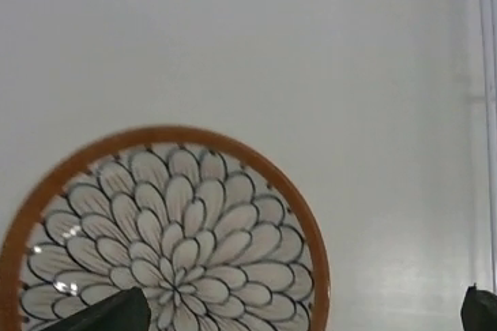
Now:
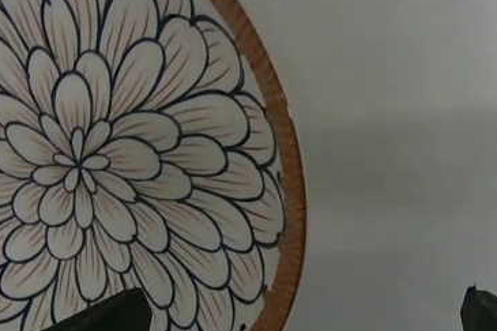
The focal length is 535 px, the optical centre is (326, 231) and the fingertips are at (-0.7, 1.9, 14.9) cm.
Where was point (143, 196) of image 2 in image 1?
[210, 313]
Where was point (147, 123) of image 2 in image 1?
[228, 272]
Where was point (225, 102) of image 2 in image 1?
[281, 267]
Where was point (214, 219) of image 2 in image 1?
out of view
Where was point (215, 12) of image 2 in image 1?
[298, 224]
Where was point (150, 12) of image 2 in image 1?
[252, 218]
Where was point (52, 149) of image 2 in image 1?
[160, 277]
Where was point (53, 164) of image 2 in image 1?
[157, 286]
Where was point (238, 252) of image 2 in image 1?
out of view
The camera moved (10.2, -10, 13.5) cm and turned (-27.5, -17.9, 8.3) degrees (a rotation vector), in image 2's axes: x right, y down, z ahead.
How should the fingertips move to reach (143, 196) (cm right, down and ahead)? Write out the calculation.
In image 1: (210, 313)
Lens distortion: small
Without the rotation = (210, 313) rotated by (27.5, 17.9, -8.3) degrees = (374, 53)
Shift in x = 374 − 143 = 231 px
Pixels from centre = 374 − 326 = 48 px
Depth = (focal length × move right − pixels from centre × move ahead) ÷ shift = (535 × 10.2 − 48 × 13.5) ÷ 231 = (5457 − 648) ÷ 231 = 4809 ÷ 231 = 20.8 cm
Right of the camera = (x − centre x) × depth ÷ focal length = (143 − 326) × 20.8 ÷ 535 = -7.1 cm
Down from the camera = (y − centre y) × depth ÷ focal length = (196 − 231) × 20.8 ÷ 535 = -1.4 cm
Offset = (right, down, depth) − fingertips = (-7.1, -1.4, 20.8) − (-0.7, 1.9, 14.9) = (-6.4, -3.3, 5.9) cm
Would closing now pinch that exact spot? no
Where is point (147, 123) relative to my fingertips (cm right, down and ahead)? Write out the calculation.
In image 1: (228, 272)
Lens distortion: small
Without the rotation = (228, 272) rotated by (27.5, 17.9, -8.3) degrees = (386, 4)
Shift in x = 386 − 147 = 239 px
Pixels from centre = 386 − 326 = 60 px
Depth = (focal length × move right − pixels from centre × move ahead) ÷ shift = (535 × 10.2 − 60 × 13.5) ÷ 239 = (5457 − 810) ÷ 239 = 4647 ÷ 239 = 19.4 cm
Right of the camera = (x − centre x) × depth ÷ focal length = (147 − 326) × 19.4 ÷ 535 = -6.5 cm
Down from the camera = (y − centre y) × depth ÷ focal length = (123 − 231) × 19.4 ÷ 535 = -3.9 cm
Offset = (right, down, depth) − fingertips = (-6.5, -3.9, 19.4) − (-0.7, 1.9, 14.9) = (-5.8, -5.8, 4.5) cm
Would closing now pinch that exact spot? no
